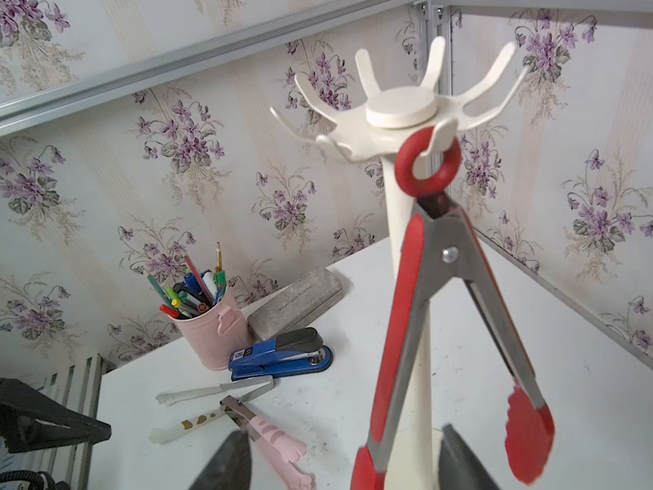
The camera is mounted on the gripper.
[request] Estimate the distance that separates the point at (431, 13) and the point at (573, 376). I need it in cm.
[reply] 53.6
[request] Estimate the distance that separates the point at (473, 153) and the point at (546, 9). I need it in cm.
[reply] 24.5
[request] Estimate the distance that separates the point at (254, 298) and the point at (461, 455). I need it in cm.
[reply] 69.0
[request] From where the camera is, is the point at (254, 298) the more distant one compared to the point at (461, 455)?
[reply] Yep
